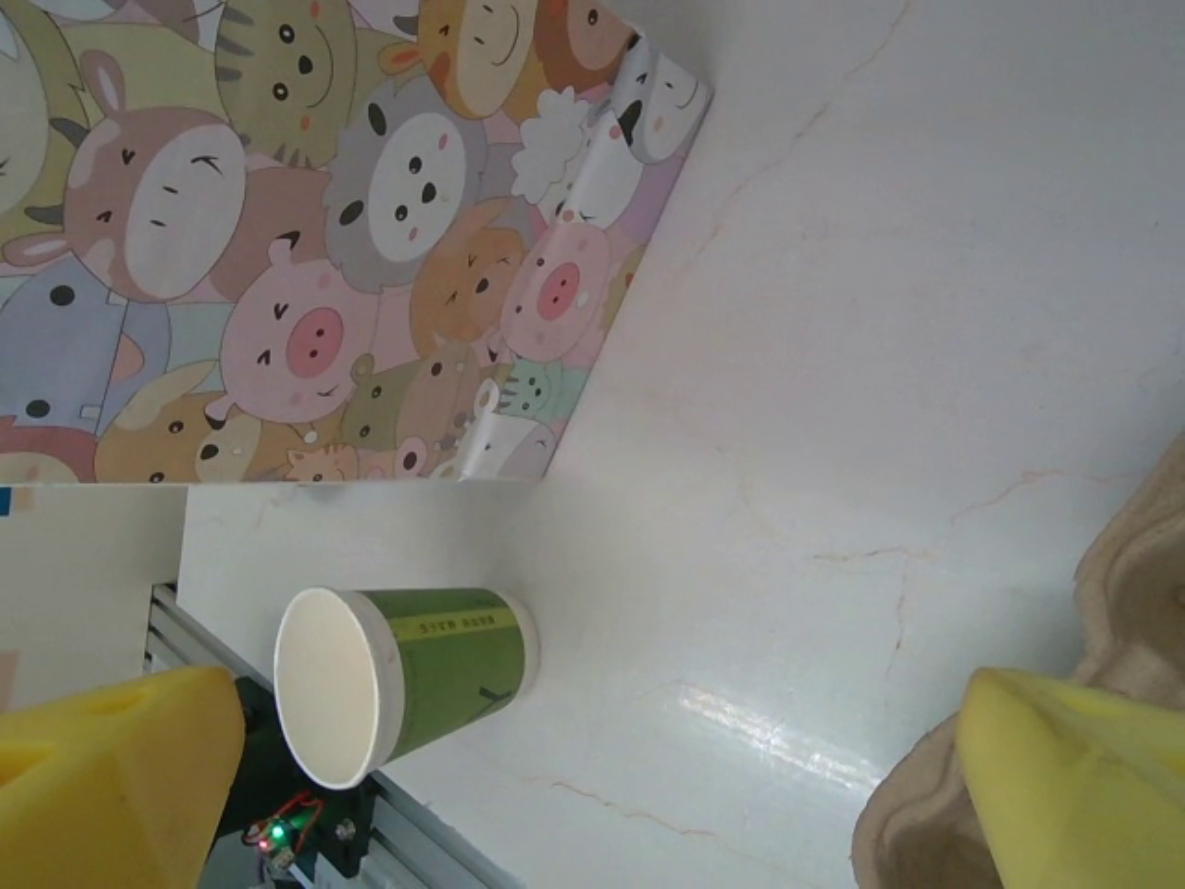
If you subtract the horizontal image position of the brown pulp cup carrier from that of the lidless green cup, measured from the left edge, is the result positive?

No.

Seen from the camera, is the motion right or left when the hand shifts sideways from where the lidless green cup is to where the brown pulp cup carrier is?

Right.

